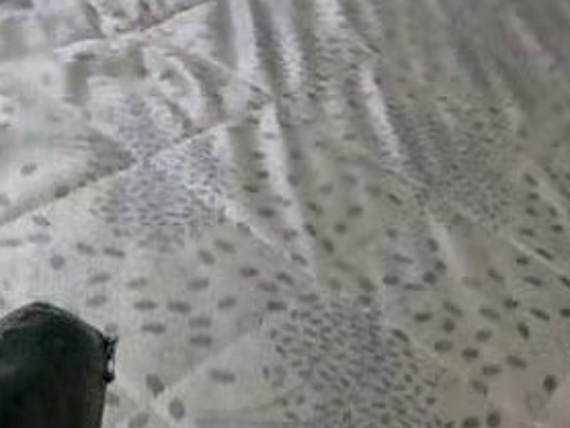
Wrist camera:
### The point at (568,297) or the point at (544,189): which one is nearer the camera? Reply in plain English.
The point at (568,297) is the nearer one.

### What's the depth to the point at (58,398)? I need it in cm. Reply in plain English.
Looks like 8.3 cm.

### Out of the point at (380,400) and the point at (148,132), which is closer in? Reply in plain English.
Should be the point at (380,400).

